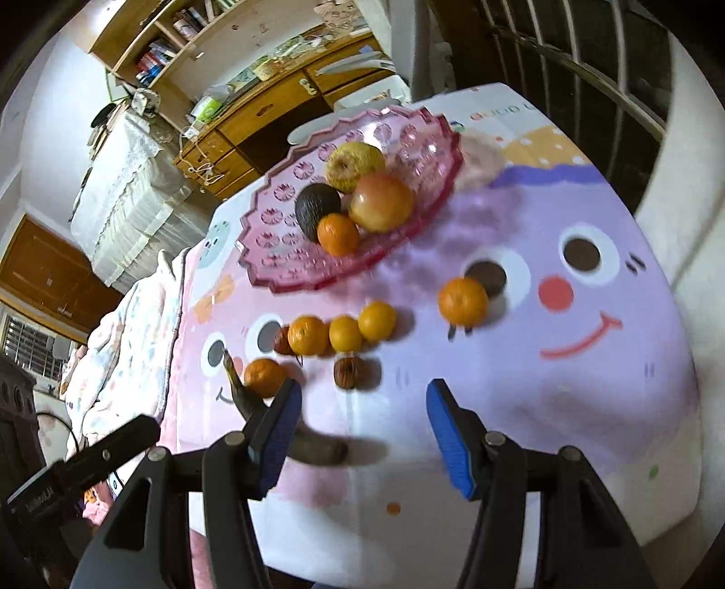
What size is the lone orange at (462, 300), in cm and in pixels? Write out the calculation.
Physical size ≈ 4.0 cm
Opposite edges: (458, 327), (467, 277)
Apparent size = √((467 - 458)² + (327 - 277)²) = 51 px
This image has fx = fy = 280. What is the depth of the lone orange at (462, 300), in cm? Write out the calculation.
Distance from the camera = focal length · physical size / apparent size = 280 · 4.0 / 51 = 22.0 cm
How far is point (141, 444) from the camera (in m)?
0.102
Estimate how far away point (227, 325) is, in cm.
37.1
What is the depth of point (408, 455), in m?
0.205
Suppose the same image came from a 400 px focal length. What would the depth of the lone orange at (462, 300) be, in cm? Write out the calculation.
Distance from the camera = focal length · physical size / apparent size = 400 · 4.0 / 51 = 31.4 cm
